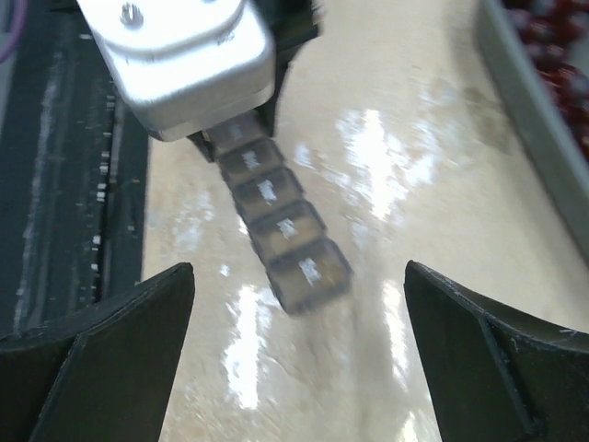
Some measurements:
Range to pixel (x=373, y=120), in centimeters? 31.5cm
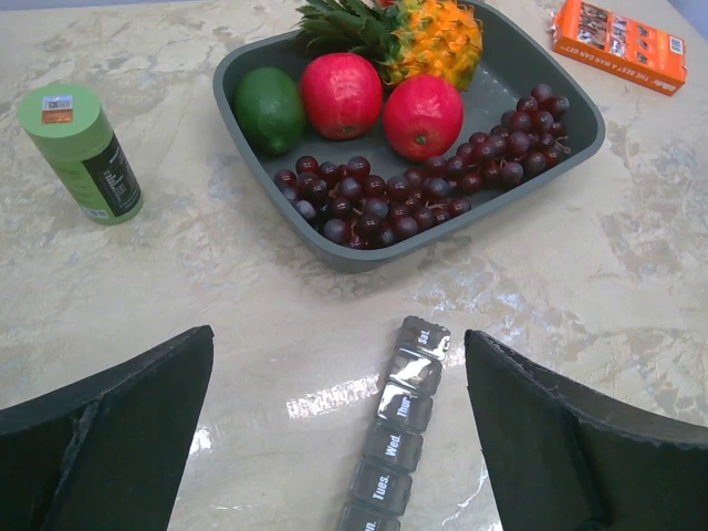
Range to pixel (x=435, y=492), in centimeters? 31.5cm
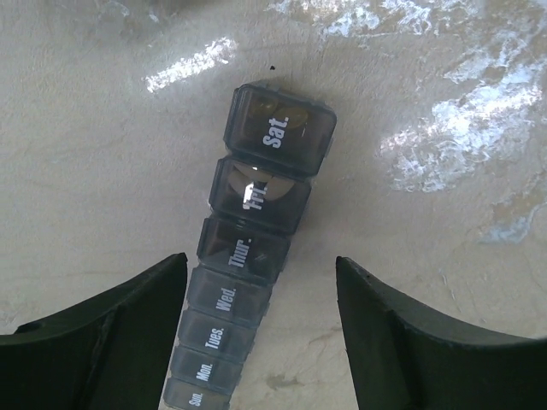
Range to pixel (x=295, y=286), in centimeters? 18.4cm
